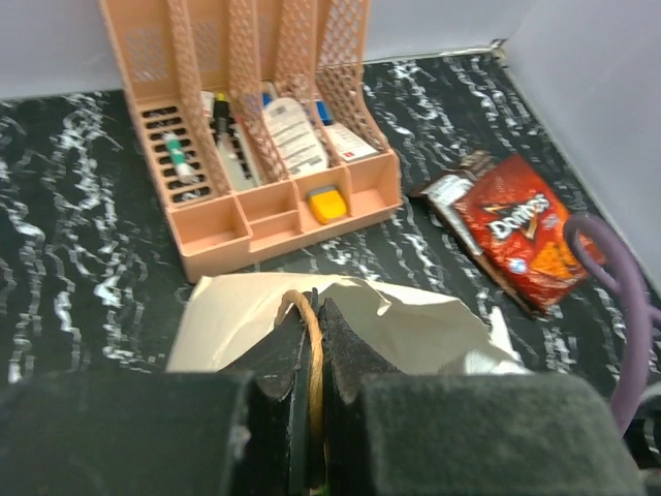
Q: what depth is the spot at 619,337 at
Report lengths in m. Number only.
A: 0.635
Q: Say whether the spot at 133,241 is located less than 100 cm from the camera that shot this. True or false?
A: True
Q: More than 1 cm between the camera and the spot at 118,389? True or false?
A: True
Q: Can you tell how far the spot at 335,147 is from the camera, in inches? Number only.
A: 23.0
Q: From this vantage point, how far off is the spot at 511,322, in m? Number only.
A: 0.607
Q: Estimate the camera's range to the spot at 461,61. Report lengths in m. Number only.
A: 0.860
